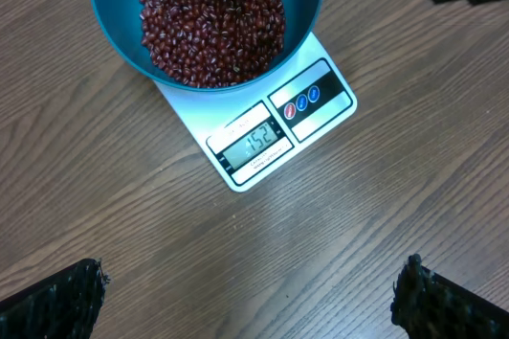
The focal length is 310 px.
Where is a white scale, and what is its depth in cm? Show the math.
Location: (252, 124)
Edges: (196, 140), (324, 50)
Apparent size = sqrt((324 - 196)^2 + (140 - 50)^2) = 156 px
True size ≈ 15.2 cm
Distance from the camera = focal length * true size / apparent size = 310 * 15.2 / 156 = 30.2 cm
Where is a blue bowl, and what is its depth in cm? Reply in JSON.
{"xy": [118, 8], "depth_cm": 24.6}
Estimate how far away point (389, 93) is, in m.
0.32
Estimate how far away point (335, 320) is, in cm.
31.4
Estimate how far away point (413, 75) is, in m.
0.33
